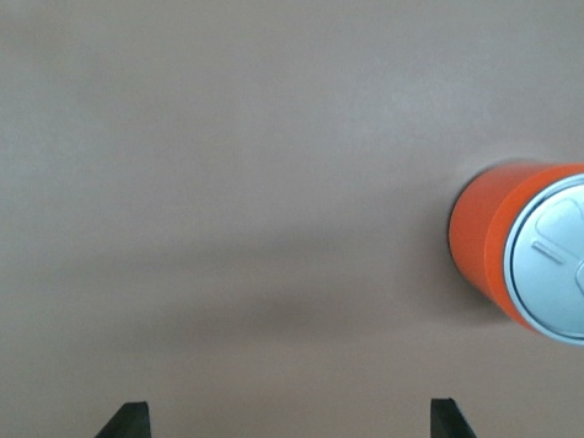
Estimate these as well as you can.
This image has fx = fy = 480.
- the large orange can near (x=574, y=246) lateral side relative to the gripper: right
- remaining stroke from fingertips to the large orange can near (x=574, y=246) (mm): 277
